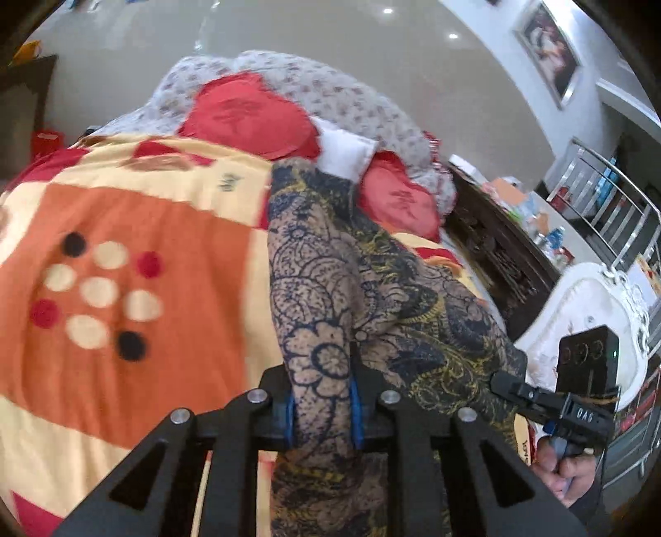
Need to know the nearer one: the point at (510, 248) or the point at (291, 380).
Should be the point at (291, 380).
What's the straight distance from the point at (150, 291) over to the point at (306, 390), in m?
0.194 metres or so.
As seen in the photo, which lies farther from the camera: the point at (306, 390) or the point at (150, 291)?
The point at (150, 291) is further.
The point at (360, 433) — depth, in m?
Roughly 0.067 metres from the viewpoint.
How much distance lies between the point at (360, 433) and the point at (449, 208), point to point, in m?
I'd say 1.283 metres.
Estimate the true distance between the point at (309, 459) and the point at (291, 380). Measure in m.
The distance is about 0.031 metres.
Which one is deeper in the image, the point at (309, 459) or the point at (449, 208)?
The farther one is the point at (449, 208).
